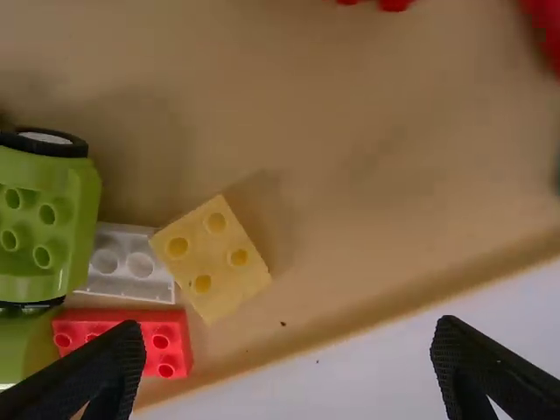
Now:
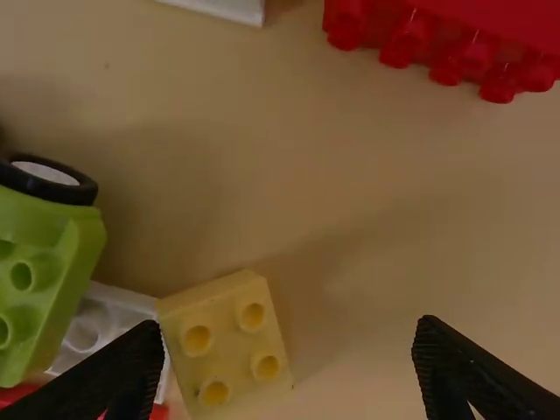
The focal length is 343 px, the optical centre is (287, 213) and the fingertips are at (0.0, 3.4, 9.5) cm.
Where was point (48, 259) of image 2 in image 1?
[63, 200]
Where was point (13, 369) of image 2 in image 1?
[60, 285]
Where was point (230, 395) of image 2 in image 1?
[213, 280]
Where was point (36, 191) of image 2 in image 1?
[40, 150]
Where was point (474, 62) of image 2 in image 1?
out of view
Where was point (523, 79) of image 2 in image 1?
out of view
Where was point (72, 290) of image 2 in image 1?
[85, 221]
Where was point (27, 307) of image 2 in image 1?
[57, 238]
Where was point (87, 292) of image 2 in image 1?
[100, 230]
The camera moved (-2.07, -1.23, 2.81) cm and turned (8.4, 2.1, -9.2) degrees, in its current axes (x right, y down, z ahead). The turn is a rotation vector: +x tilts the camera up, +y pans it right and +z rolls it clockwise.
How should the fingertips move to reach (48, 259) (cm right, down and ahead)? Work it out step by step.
Match in image 1: (63, 200)
Lens distortion: small
Corrected for the turn = (63, 200) rotated by (-8.4, -2.1, 9.2) degrees = (46, 213)
Disparity in y = 213 - 259 = -46 px
Pixels from centre = 213 - 213 = 0 px
Depth = (focal length × move down - pixels from centre × move ahead) / disparity = (343 × (-1.23) - 0 × 2.81) / (-46) = (-421.89 - 0) / (-46) = -421.89 / (-46) = 9.2 cm
Right of the camera = (x - centre x) × depth / focal length = (48 - 287) × 9.2 / 343 = -6.4 cm
Down from the camera = (y - centre y) × depth / focal length = (259 - 213) × 9.2 / 343 = 1.2 cm
From the fingertips = (right, down, depth) - fingertips = (-6.4, 1.2, 9.2) - (0.0, 3.4, 9.5) = (-6.4, -2.2, -0.3) cm
Would the fingertips close on that exact spot? no
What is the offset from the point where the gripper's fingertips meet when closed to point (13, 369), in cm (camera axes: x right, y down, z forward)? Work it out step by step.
Match in image 1: (60, 285)
Lens distortion: small
Corrected for the turn = (60, 285) rotated by (-8.4, -2.1, 9.2) degrees = (20, 301)
Disparity in y = 301 - 369 = -68 px
Pixels from centre = 301 - 213 = 88 px
Depth = (focal length × move down - pixels from centre × move ahead) / disparity = (343 × (-1.23) - 88 × 2.81) / (-68) = (-421.89 - 247.28) / (-68) = -669.17 / (-68) = 9.8 cm
Right of the camera = (x - centre x) × depth / focal length = (13 - 287) × 9.8 / 343 = -7.8 cm
Down from the camera = (y - centre y) × depth / focal length = (369 - 213) × 9.8 / 343 = 4.5 cm
From the fingertips = (right, down, depth) - fingertips = (-7.8, 4.5, 9.8) - (0.0, 3.4, 9.5) = (-7.8, 1.1, 0.3) cm
Would the fingertips close on that exact spot? no
